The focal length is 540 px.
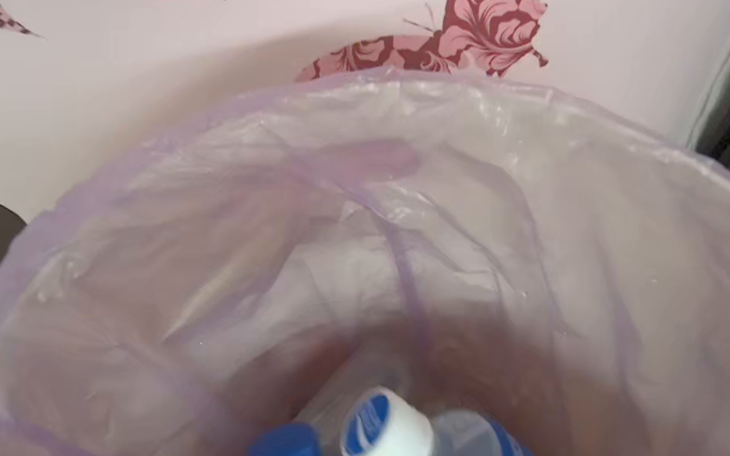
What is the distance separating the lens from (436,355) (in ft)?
1.161

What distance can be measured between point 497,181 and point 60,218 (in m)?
0.164

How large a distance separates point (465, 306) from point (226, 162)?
16.7 centimetres

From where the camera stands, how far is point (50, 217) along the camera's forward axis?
0.574 feet

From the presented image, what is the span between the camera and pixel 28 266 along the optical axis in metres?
0.166

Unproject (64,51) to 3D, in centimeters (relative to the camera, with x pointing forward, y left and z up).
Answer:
(28.4, 16.3, 9.0)

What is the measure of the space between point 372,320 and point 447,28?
182mm

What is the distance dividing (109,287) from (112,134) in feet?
0.583

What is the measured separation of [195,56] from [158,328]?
0.160m

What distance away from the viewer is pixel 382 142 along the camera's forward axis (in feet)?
0.730

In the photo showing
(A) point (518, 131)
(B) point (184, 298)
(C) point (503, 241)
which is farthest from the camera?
(C) point (503, 241)

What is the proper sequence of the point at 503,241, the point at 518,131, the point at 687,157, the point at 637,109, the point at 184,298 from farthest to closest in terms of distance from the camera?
the point at 637,109
the point at 503,241
the point at 184,298
the point at 518,131
the point at 687,157

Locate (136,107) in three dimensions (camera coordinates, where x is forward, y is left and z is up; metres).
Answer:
(0.325, 0.141, 0.070)

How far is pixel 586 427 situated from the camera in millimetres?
302

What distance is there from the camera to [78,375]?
0.618 ft

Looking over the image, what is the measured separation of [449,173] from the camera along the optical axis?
0.766ft

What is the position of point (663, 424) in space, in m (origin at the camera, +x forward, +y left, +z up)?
(0.245, -0.129, -0.080)

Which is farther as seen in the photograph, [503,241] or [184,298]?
[503,241]

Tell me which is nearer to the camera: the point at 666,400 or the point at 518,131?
the point at 518,131

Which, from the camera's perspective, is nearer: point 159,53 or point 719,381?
point 719,381

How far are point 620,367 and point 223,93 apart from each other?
263 mm

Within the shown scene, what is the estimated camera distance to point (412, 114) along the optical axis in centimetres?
21.2

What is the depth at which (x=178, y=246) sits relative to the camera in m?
0.208
